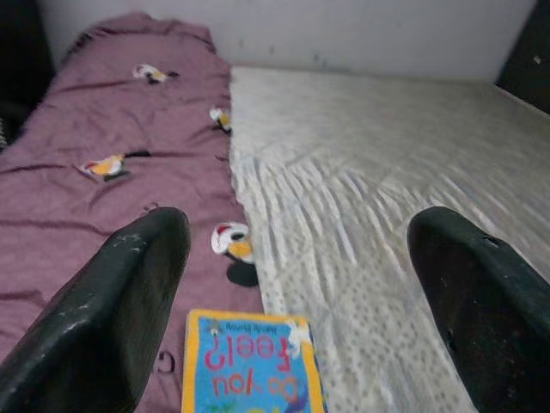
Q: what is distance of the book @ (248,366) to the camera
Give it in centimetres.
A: 40 centimetres
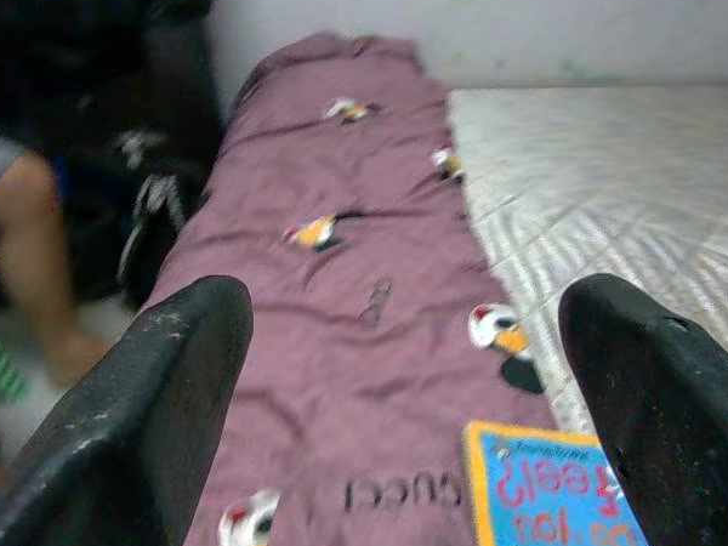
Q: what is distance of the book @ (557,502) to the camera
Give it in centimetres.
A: 40 centimetres
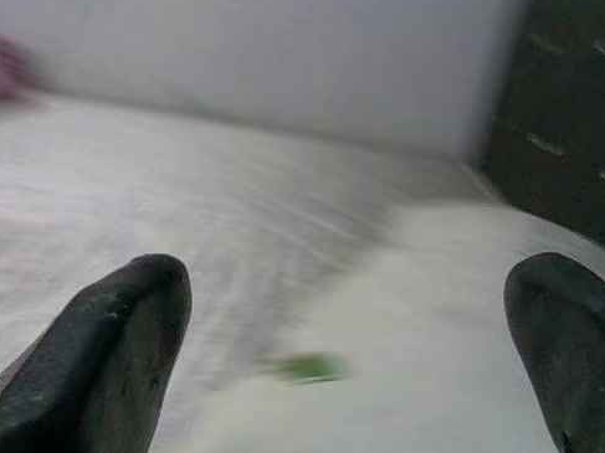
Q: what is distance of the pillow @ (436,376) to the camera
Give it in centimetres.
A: 25 centimetres
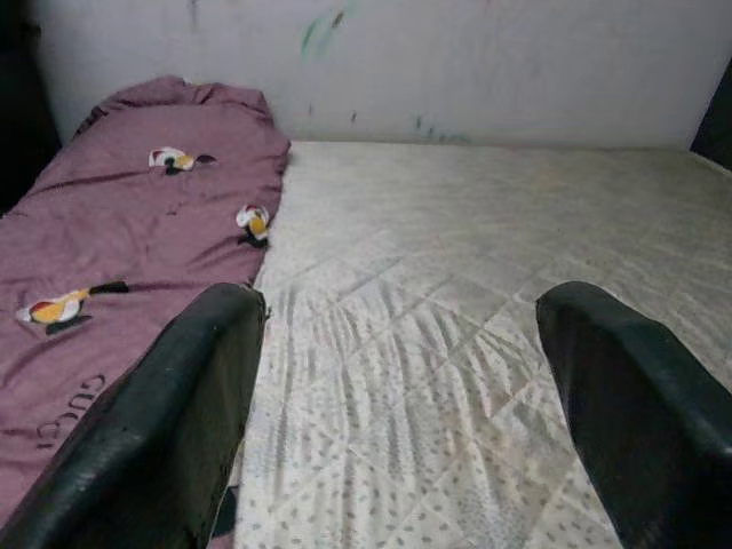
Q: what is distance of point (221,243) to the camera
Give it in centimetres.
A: 76 centimetres
